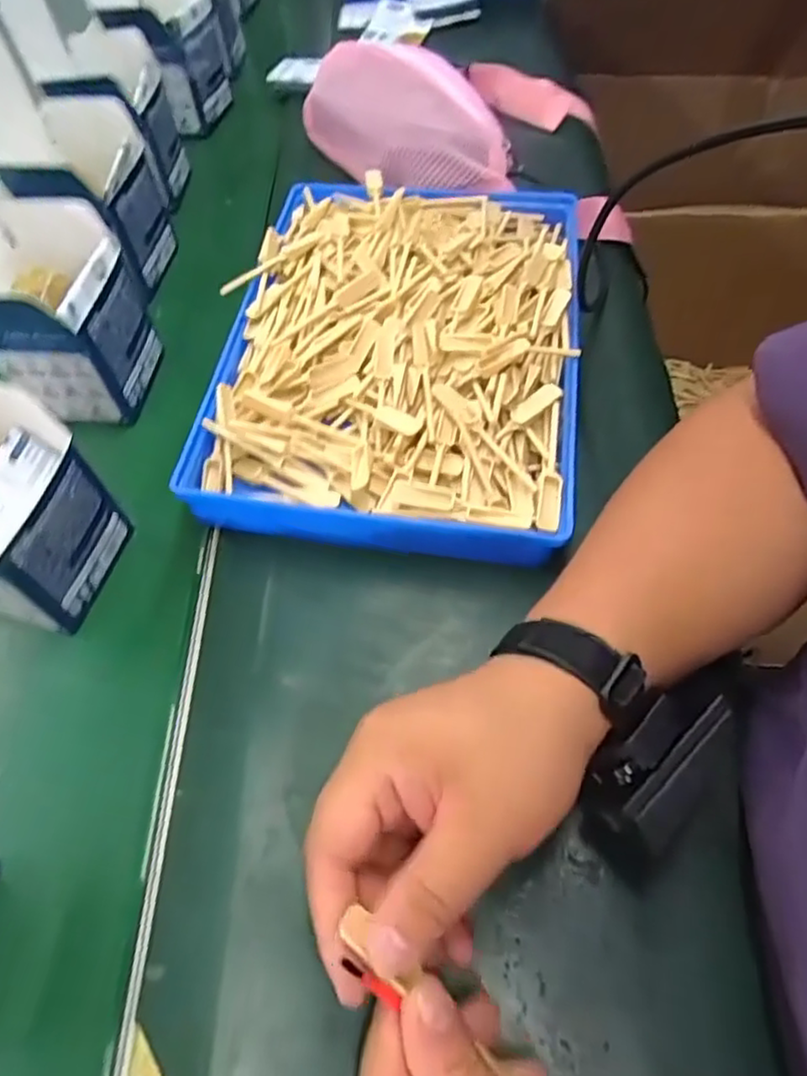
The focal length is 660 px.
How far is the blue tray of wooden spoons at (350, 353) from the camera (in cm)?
46.4
